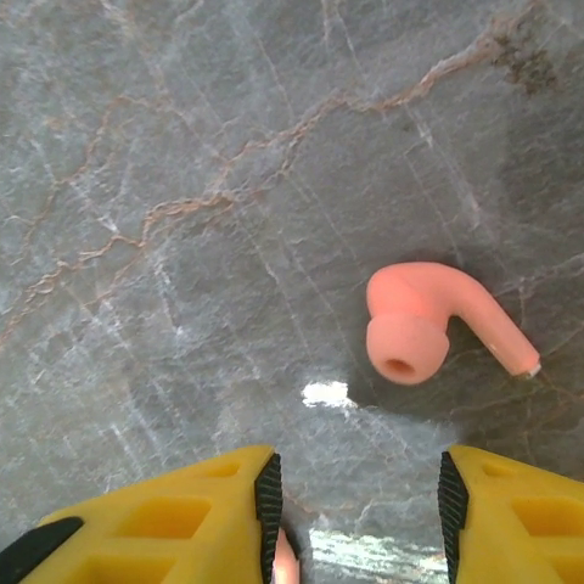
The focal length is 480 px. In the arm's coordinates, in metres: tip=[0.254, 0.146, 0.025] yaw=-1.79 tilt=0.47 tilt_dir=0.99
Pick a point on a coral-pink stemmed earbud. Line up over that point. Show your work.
Coral-pink stemmed earbud: pixel (415, 297)
Where the gripper would land: (383, 435)
Offset right in the image ≈ 0.009 m
Offset up in the image ≈ 0.035 m
Image right, in the arm's axes = (cos(yaw), sin(yaw)) = (cos(-1.79), sin(-1.79)) = (-0.217, -0.976)
Image up, in the arm's axes = (-sin(yaw), cos(yaw)) = (0.976, -0.217)
Move = offset right × image right + offset up × image up = 0.009 × (-0.217, -0.976) + 0.035 × (0.976, -0.217) = (0.032, -0.016) m
New position = tip + move = (0.254, 0.146) + (0.032, -0.016) = (0.286, 0.130) m
Length of the move = √(0.032² + (-0.016)²) = 0.036 m
Lined up to begin with (within 0.02 m)? 0.036 ≥ 0.02, so no
